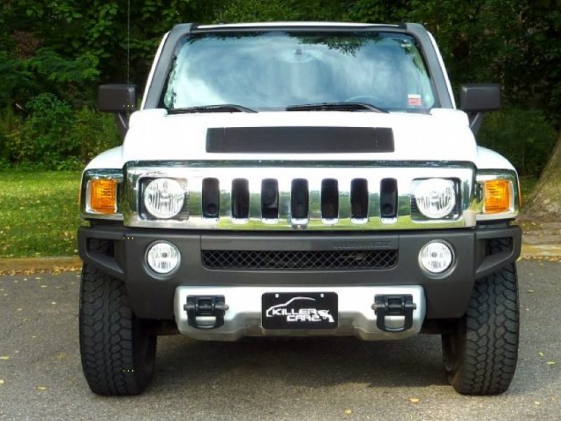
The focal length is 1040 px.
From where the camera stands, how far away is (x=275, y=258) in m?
4.75

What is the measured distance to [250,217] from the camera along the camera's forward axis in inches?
183

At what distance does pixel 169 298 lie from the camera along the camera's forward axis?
4756mm

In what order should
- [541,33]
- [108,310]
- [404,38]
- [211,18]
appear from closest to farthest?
[108,310] < [404,38] < [541,33] < [211,18]

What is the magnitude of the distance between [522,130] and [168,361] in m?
13.4

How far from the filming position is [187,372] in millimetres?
5863

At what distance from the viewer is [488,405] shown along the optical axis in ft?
16.9

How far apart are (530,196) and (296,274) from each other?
7.76 meters

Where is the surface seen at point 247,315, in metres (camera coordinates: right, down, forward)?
(-0.15, 0.48, 4.72)

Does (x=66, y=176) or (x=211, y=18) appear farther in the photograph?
(x=211, y=18)

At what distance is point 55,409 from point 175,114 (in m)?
1.63

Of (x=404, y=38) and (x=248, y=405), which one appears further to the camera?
(x=404, y=38)

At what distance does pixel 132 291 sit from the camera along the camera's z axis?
15.7 feet

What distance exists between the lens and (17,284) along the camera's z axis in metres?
8.69

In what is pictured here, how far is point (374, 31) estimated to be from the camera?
20.2 feet

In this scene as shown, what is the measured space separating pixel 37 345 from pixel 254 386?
172cm

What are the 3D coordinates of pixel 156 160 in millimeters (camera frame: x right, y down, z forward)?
(-564, -229, 4723)

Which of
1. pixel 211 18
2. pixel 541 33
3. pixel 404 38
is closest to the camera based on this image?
pixel 404 38

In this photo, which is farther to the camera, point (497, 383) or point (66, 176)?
point (66, 176)

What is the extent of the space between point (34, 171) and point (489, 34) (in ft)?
32.1

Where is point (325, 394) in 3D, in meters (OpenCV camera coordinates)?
(0.23, 0.95, 5.36)

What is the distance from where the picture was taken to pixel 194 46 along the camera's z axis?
6034mm

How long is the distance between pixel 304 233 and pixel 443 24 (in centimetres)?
1315
